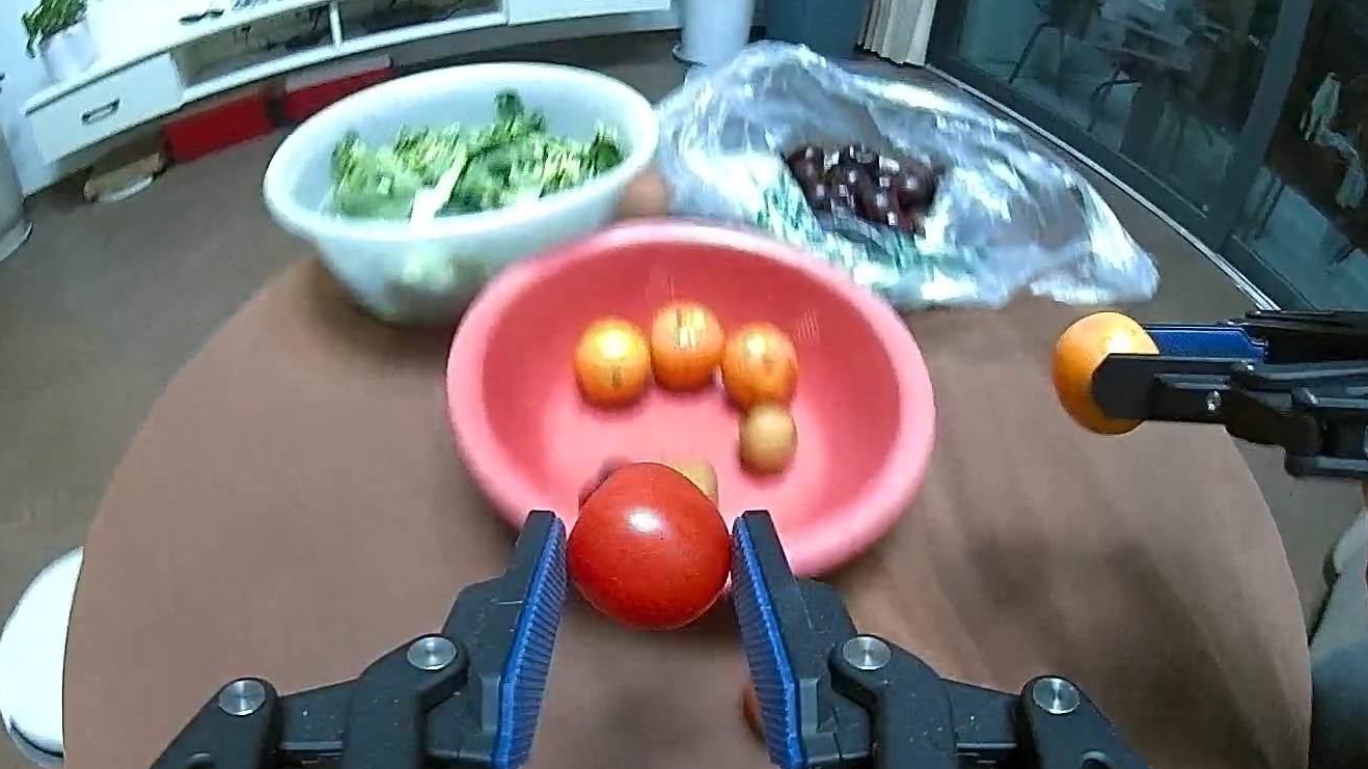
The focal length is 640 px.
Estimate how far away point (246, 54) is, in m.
1.71
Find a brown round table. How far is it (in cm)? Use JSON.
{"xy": [273, 513], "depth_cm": 28.2}
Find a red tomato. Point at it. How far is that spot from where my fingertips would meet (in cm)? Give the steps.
Where the fingertips would meet: at (646, 537), depth ≈ 13.1 cm
Red tomato: at (649, 547), depth ≈ 12.2 cm
Ahead = object depth - fingertip depth = 12.2 - 13.1 = -0.9 cm
Right of the fingertips ≈ 0.1 cm
Down from the fingertips ≈ 0.0 cm
Straight-line distance = sqrt(ahead^2 + right^2 + down^2) = sqrt((-0.9)^2 + 0.1^2 + 0.0^2) = 0.9 cm
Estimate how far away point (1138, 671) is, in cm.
22.4
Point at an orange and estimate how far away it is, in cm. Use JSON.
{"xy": [1075, 368], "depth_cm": 17.9}
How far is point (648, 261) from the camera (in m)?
0.35
